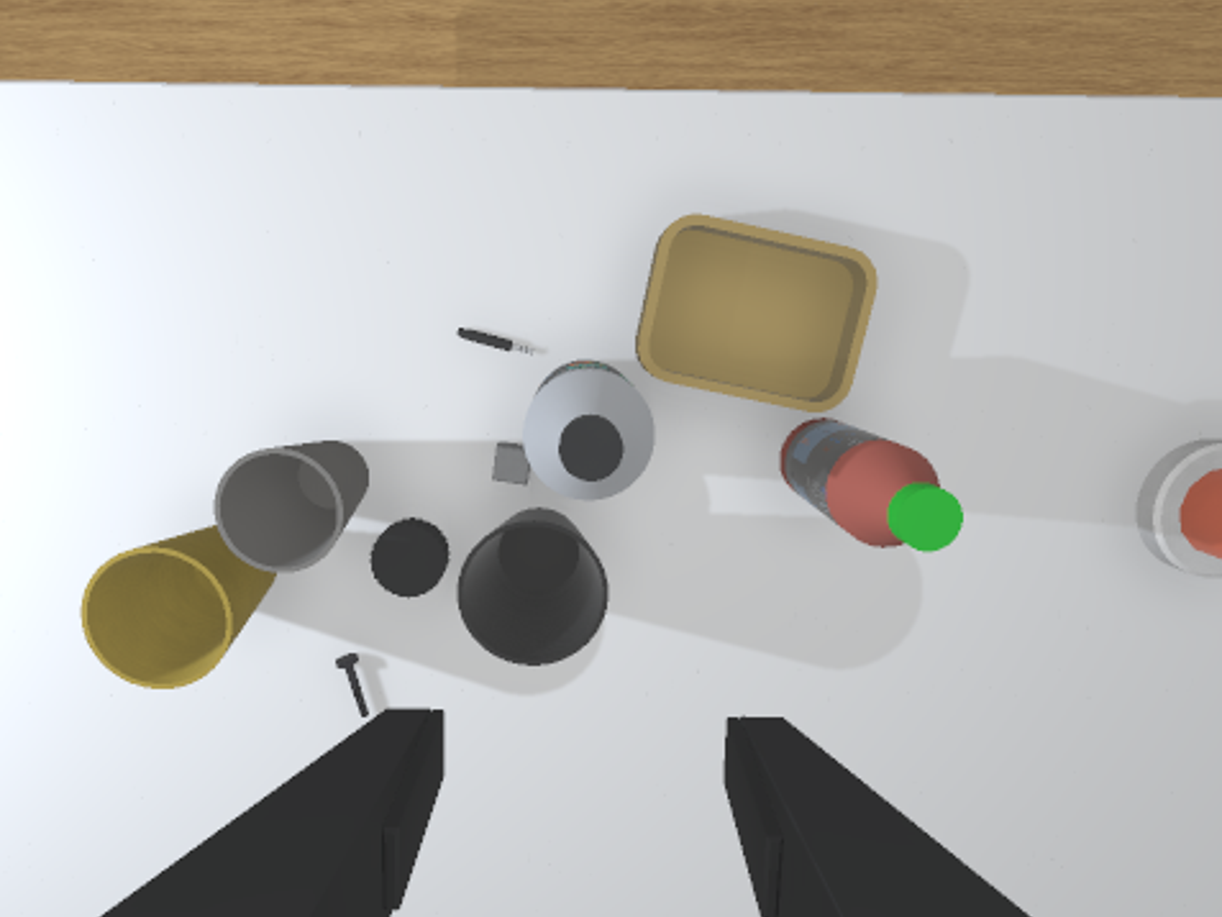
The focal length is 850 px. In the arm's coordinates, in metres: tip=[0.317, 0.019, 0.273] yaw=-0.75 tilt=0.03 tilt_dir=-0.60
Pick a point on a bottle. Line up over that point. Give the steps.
Bottle: at (587, 434)
Where the gripper would land: (576, 462)
Offset right in the picture: about 0.005 m
Offset up in the picture: about 0.014 m
Picture right, in the arm's axes = (cos(yaw), sin(yaw)) = (cos(-0.75), sin(-0.75)) = (0.732, -0.682)
Picture up, in the arm's axes = (-sin(yaw), cos(yaw)) = (0.682, 0.732)
Move = offset right * picture right + offset up * picture up = 0.005 * (0.732, -0.682) + 0.014 * (0.682, 0.732) = (0.013, 0.007) m
Goal = tip + move = (0.317, 0.019) + (0.013, 0.007) = (0.330, 0.026) m
Length of the move = sqrt(0.013^2 + 0.007^2) = 0.015 m
Lined up before moving (within 0.02 m)? 0.015 < 0.02, so yes
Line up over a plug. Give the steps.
Plug: at (490, 341)
Where the gripper would land: (576, 462)
Offset right in the picture: about -0.054 m
Offset up in the picture: about 0.051 m
Picture right, in the arm's axes = (cos(yaw), sin(yaw)) = (cos(-0.75), sin(-0.75)) = (0.732, -0.682)
Picture up, in the arm's axes = (-sin(yaw), cos(yaw)) = (0.682, 0.732)
Move = offset right * picture right + offset up * picture up = -0.054 * (0.732, -0.682) + 0.051 * (0.682, 0.732) = (-0.005, 0.074) m
Goal = tip + move = (0.317, 0.019) + (-0.005, 0.074) = (0.312, 0.093) m
Length of the move = sqrt((-0.005)^2 + 0.074^2) = 0.074 m
Lined up before moving (within 0.02 m)? 0.074 >= 0.02, so no
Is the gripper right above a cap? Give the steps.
Cap: at (411, 557)
Where the gripper would land: (576, 462)
Offset right in the picture: about -0.102 m
Offset up in the picture: about -0.086 m
Picture right, in the arm's axes = (cos(yaw), sin(yaw)) = (cos(-0.75), sin(-0.75)) = (0.732, -0.682)
Picture up, in the arm's axes = (-sin(yaw), cos(yaw)) = (0.682, 0.732)
Move = offset right * picture right + offset up * picture up = -0.102 * (0.732, -0.682) + (-0.086) * (0.682, 0.732) = (-0.133, 0.007) m
Goal = tip + move = (0.317, 0.019) + (-0.133, 0.007) = (0.184, 0.026) m
Length of the move = sqrt((-0.133)^2 + 0.007^2) = 0.133 m
Lined up (within 0.02 m)? 0.133 >= 0.02, so no
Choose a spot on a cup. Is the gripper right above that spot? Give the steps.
Cup: at (534, 590)
Where the gripper would land: (576, 462)
Offset right in the picture: about -0.024 m
Offset up in the picture: about -0.112 m
Picture right, in the arm's axes = (cos(yaw), sin(yaw)) = (cos(-0.75), sin(-0.75)) = (0.732, -0.682)
Picture up, in the arm's axes = (-sin(yaw), cos(yaw)) = (0.682, 0.732)
Move = offset right * picture right + offset up * picture up = -0.024 * (0.732, -0.682) + (-0.112) * (0.682, 0.732) = (-0.094, -0.066) m
Goal = tip + move = (0.317, 0.019) + (-0.094, -0.066) = (0.223, -0.047) m
Length of the move = sqrt((-0.094)^2 + (-0.066)^2) = 0.115 m
Lined up (within 0.02 m)? 0.115 >= 0.02, so no
